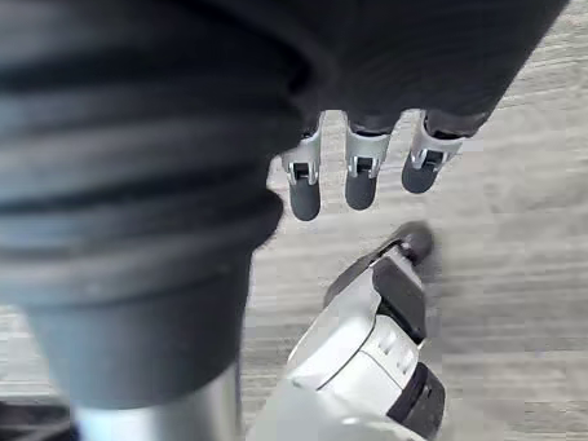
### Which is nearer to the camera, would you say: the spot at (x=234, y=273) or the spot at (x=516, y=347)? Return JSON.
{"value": "spot at (x=234, y=273)"}

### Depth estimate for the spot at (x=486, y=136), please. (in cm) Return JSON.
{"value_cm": 53.7}

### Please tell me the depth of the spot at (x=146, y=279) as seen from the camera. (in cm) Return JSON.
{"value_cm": 5.3}

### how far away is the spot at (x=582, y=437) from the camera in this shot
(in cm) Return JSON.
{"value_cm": 52.9}

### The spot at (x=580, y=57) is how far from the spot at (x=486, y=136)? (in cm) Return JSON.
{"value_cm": 15.1}

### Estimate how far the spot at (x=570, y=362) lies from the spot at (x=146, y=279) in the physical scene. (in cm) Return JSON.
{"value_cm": 65.4}

